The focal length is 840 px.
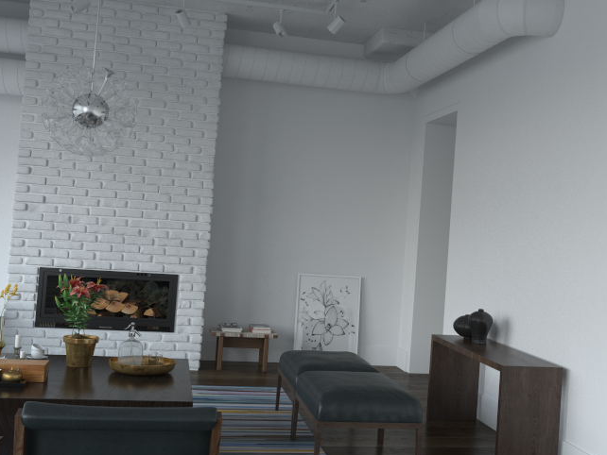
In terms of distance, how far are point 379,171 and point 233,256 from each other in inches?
66.6

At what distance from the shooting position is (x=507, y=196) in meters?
5.92

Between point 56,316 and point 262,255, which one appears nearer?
point 56,316

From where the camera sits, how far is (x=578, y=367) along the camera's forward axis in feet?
15.5

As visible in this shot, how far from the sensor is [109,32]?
24.5 feet

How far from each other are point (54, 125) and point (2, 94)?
3225 millimetres

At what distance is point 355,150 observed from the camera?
8.41m

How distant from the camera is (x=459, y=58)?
6.22 metres

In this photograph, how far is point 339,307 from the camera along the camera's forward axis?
8338 mm

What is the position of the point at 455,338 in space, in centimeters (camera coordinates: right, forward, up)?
(108, 592, -79)

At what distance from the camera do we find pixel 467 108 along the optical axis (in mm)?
6897

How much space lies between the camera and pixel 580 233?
4784 millimetres

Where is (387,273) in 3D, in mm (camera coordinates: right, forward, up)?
(849, 8468, -464)

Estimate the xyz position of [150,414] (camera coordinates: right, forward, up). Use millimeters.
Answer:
(-500, 2836, -618)

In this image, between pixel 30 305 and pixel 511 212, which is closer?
pixel 511 212

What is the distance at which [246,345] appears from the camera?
7.88 m

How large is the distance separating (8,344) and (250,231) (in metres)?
2.35

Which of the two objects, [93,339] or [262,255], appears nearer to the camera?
[93,339]

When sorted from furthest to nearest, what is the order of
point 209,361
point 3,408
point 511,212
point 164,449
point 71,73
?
point 209,361
point 511,212
point 71,73
point 3,408
point 164,449

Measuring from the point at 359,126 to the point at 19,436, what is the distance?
6.05 m

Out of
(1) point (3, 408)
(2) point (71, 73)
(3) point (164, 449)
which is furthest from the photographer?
(2) point (71, 73)

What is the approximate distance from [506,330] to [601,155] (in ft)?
5.46

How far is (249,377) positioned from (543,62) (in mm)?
3728
